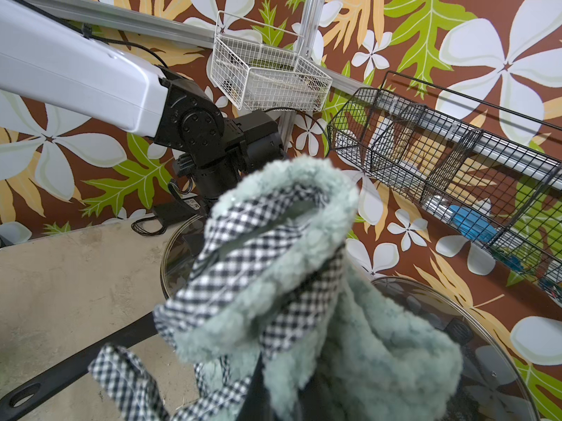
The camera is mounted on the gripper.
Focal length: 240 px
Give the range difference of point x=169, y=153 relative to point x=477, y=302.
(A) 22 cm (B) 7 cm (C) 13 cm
C
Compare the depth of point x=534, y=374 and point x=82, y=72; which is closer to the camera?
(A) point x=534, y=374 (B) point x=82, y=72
B
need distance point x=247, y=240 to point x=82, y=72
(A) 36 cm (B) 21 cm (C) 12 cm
B
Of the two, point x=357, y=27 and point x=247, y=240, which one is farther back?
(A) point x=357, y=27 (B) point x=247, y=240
A
